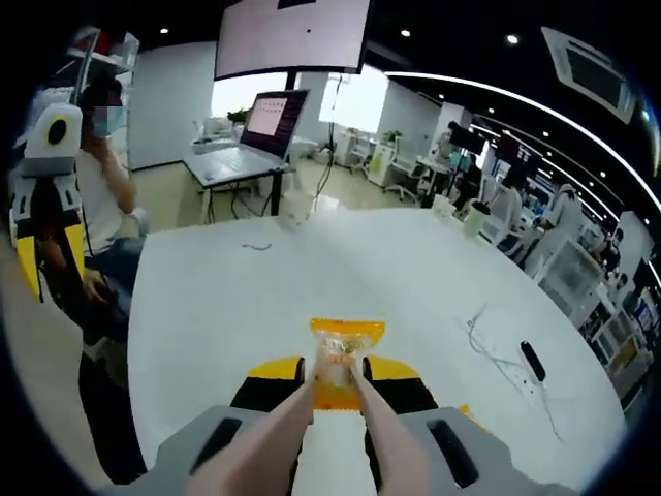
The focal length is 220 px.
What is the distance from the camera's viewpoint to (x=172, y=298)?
23.0 cm

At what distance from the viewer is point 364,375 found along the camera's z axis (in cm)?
8.9

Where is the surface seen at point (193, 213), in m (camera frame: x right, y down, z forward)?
(-1.224, -0.370, 1.607)

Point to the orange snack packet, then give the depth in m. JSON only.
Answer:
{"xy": [345, 349], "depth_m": 0.124}

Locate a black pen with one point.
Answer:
(532, 362)

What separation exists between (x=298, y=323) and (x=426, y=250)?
27.0 centimetres

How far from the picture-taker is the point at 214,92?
7.698ft

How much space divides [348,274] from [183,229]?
0.307m

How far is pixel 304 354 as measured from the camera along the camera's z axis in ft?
0.703

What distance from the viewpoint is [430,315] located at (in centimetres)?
27.3

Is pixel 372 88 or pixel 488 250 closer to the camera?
pixel 488 250

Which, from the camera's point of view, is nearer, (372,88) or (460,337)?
(460,337)

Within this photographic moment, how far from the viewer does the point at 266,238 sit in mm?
346

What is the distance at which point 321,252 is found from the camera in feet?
1.113

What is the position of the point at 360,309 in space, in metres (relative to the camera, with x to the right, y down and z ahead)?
(0.034, 0.068, 0.269)

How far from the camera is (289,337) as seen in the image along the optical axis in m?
0.227

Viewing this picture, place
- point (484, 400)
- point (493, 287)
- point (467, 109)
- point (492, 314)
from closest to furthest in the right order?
point (484, 400) → point (492, 314) → point (493, 287) → point (467, 109)

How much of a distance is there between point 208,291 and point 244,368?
116 mm

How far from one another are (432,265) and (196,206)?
2014 millimetres
